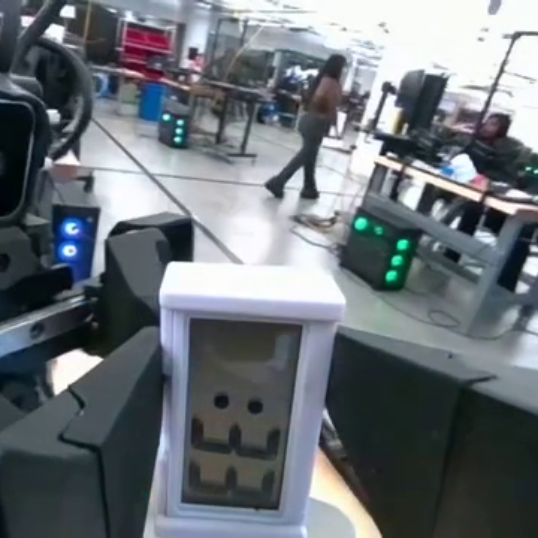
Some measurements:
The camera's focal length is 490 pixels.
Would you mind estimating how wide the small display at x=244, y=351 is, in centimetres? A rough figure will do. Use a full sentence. The physical width of the small display at x=244, y=351 comes out to 2 centimetres.
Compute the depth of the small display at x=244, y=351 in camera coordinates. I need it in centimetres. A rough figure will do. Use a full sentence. From where the picture was taken, the small display at x=244, y=351 is about 9 centimetres away.
